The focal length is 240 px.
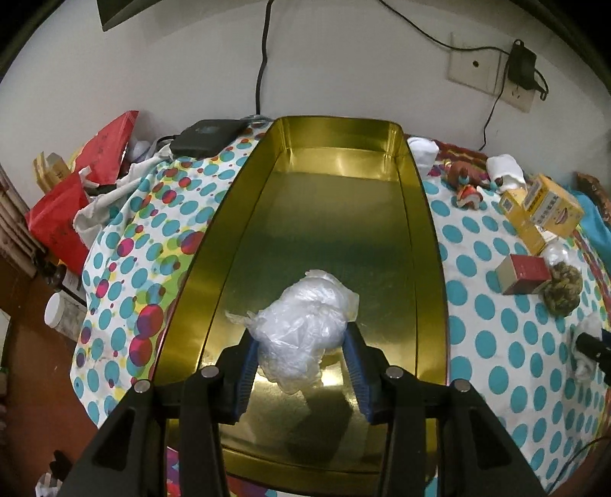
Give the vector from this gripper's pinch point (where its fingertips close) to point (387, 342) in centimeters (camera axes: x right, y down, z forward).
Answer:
(6.1, 2.1, 2.0)

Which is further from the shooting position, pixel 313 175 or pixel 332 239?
pixel 313 175

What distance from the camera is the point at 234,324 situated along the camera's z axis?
0.167 meters

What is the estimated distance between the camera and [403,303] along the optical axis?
165mm

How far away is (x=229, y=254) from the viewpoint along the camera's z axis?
188 mm

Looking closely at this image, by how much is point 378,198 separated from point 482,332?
0.164m

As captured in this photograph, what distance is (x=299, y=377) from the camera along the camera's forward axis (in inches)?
4.08

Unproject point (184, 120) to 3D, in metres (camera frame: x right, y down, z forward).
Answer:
(-0.238, -0.292, 0.368)

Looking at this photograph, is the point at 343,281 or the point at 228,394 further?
the point at 343,281

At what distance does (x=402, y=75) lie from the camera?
23.7 cm

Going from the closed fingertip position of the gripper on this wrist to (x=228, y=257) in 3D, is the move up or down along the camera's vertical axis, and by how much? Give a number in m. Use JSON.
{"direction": "up", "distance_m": 0.040}

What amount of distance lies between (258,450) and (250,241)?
171mm

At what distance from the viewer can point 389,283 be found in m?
0.176

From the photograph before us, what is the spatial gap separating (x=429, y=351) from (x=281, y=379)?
8.9 centimetres

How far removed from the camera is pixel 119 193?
0.893 feet

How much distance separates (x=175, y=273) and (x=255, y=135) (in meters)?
0.253

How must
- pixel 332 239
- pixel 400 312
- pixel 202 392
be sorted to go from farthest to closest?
pixel 332 239
pixel 400 312
pixel 202 392

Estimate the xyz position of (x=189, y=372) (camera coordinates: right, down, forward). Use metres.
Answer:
(-0.077, 0.074, 0.136)

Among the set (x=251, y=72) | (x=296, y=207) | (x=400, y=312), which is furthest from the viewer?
(x=251, y=72)

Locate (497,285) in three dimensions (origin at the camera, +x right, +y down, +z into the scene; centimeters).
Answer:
(18.6, 2.0, 16.3)

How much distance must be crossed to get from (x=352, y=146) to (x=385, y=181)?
0.065 meters

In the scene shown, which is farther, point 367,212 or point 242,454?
point 367,212

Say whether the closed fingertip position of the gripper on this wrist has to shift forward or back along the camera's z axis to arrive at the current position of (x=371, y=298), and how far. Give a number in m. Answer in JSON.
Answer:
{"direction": "forward", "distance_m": 0.040}

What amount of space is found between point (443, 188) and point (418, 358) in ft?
0.678

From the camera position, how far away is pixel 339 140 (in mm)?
261

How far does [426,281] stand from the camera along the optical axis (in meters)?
0.142

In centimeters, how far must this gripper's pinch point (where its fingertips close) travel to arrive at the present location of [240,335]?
5.7
